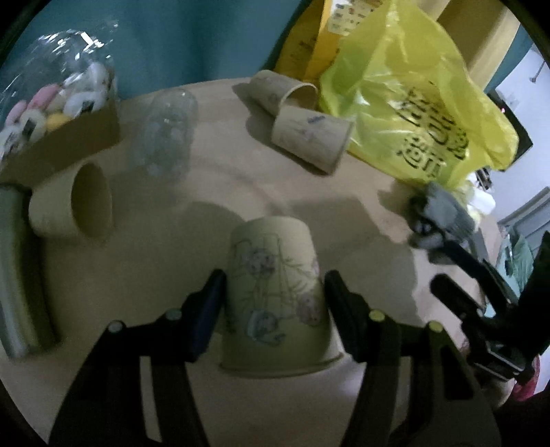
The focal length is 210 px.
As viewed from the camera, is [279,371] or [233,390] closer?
[279,371]

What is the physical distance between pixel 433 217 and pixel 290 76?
1.022 feet

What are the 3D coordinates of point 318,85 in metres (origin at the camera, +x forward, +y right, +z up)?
(0.270, 0.068, 0.211)

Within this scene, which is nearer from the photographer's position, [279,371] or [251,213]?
[279,371]

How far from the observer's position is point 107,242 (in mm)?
154

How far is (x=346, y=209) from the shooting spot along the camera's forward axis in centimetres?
23.8

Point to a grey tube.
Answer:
(17, 275)

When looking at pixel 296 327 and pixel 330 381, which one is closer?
pixel 296 327

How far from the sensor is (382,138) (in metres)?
0.252

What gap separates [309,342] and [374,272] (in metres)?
0.164

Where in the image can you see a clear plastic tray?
(165, 134)

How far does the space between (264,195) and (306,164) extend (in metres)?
0.075

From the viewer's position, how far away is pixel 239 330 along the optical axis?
0.085m

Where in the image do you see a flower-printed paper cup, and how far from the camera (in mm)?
(275,296), 89 mm

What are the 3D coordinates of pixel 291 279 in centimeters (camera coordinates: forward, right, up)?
(9.5, 0.8, -2.6)

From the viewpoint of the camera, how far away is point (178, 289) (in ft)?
0.518

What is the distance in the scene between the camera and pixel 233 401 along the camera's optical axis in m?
0.126

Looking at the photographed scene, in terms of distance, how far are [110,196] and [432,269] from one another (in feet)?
1.359

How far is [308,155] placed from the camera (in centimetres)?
22.3

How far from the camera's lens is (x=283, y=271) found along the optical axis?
9.7cm
